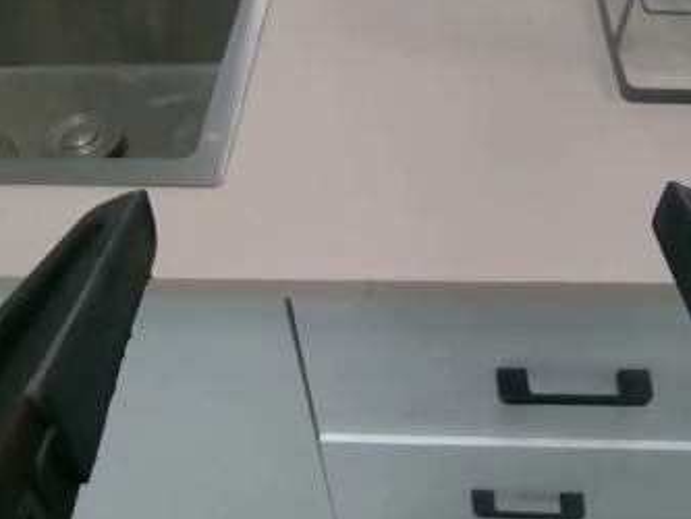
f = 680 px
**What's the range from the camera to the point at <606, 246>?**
37.5 cm

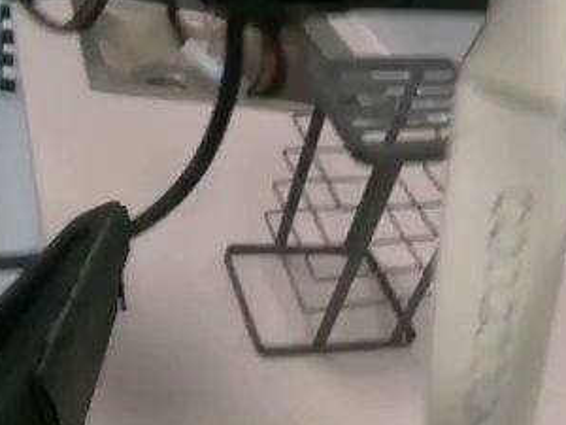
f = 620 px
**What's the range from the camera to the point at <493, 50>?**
13.9 cm

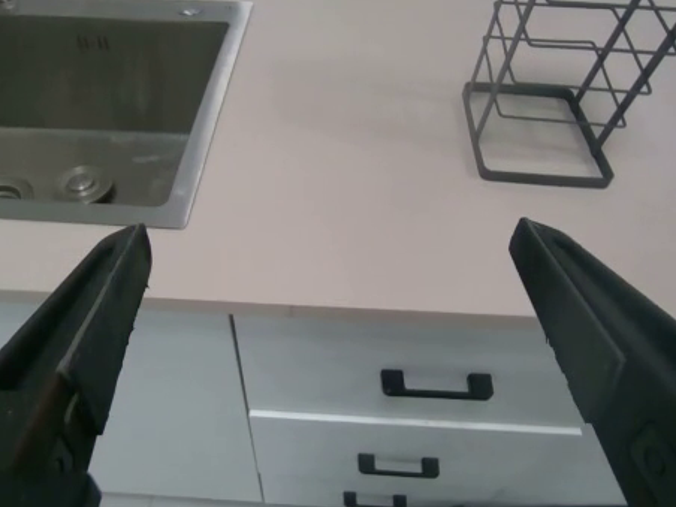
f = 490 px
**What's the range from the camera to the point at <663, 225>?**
45.5 cm

